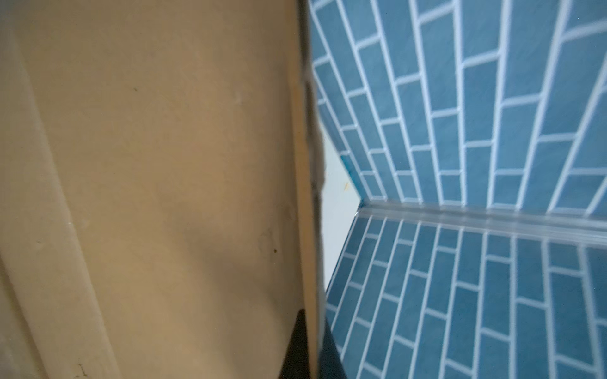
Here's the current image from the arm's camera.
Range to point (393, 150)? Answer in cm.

About 43 centimetres.

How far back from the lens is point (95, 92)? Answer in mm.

About 109 millimetres.

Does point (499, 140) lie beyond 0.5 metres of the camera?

No.

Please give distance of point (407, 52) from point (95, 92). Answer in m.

About 0.33 metres.

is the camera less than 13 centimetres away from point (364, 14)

No.

